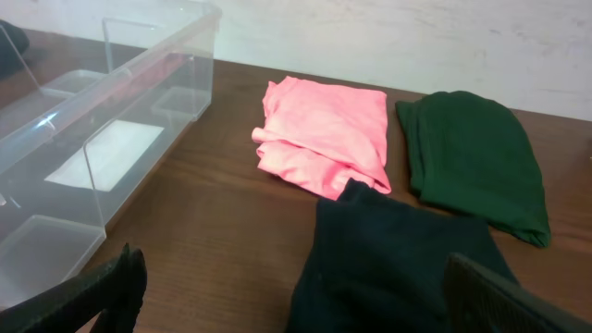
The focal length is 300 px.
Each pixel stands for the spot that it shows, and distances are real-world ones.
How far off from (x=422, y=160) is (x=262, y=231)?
0.682ft

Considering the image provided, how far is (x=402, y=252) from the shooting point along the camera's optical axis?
10.05 inches

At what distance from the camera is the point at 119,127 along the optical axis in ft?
0.819

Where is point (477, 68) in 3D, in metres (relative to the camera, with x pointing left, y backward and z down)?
(-0.343, -0.553, -0.179)

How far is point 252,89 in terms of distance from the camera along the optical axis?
517 millimetres

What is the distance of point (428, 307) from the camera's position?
8.60 inches

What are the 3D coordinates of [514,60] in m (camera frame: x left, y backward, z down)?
(-0.399, -0.536, -0.189)

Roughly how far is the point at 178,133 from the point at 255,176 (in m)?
0.119

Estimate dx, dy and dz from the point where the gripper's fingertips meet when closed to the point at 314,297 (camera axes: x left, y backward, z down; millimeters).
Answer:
(-16, -129, 64)

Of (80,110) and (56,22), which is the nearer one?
(80,110)

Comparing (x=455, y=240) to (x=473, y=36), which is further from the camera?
(x=473, y=36)

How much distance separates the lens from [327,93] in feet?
1.592

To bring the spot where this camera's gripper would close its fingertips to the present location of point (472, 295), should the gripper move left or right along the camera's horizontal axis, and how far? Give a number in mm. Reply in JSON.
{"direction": "right", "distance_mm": 49}

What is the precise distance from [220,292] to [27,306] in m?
0.194

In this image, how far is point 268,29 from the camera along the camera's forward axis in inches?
22.11

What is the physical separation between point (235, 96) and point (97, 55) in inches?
11.31

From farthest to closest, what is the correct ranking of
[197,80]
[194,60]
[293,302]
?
[197,80], [194,60], [293,302]

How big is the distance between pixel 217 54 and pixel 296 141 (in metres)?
0.353

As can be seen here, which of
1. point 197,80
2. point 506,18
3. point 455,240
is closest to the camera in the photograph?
point 455,240

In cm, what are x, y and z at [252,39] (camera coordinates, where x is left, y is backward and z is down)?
(7.8, -57.8, -24.3)

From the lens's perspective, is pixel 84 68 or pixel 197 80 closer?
pixel 197 80

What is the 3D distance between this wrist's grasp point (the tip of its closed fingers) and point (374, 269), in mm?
165

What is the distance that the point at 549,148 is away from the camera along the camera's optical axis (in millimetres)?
473

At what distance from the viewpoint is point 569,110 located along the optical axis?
576 millimetres

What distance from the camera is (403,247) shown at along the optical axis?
262 mm

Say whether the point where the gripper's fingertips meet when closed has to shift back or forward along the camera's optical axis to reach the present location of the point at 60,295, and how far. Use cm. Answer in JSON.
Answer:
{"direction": "back", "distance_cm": 3.1}

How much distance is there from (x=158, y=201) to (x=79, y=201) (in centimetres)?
8.7
